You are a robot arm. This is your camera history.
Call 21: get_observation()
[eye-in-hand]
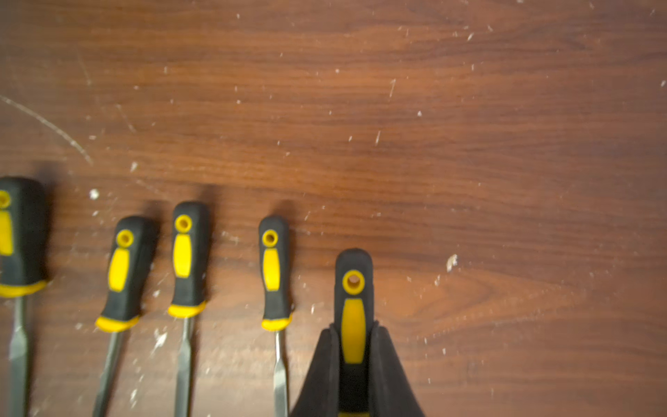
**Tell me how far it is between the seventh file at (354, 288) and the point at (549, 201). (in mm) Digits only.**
166

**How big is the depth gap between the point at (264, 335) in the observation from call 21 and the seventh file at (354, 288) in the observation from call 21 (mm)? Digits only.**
69

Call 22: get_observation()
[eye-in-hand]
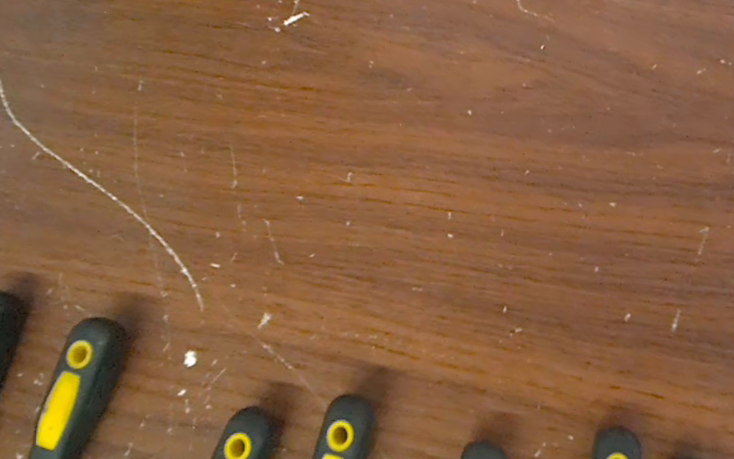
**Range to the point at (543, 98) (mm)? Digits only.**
252

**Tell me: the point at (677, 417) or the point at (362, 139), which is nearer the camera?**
point at (677, 417)

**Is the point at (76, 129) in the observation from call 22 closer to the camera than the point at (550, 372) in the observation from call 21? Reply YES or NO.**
NO

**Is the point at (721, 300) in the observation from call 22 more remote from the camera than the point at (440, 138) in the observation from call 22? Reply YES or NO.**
NO

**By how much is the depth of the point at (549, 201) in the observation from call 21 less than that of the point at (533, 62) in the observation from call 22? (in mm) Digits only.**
95

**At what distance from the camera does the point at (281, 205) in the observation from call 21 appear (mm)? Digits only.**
151

